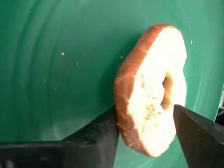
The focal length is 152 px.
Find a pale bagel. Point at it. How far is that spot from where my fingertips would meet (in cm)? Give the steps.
Where the fingertips would meet: at (147, 111), depth ~ 11.0 cm
Pale bagel: at (153, 88), depth ~ 10.2 cm
Ahead = object depth - fingertip depth = 10.2 - 11.0 = -0.8 cm
Right of the fingertips ~ 0.3 cm
Down from the fingertips ~ -1.7 cm
Distance = sqrt(ahead**2 + right**2 + down**2) = sqrt((-0.8)**2 + 0.3**2 + (-1.7)**2) = 1.9 cm
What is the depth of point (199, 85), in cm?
22.2
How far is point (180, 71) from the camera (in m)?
0.128
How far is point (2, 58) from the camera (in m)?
0.070
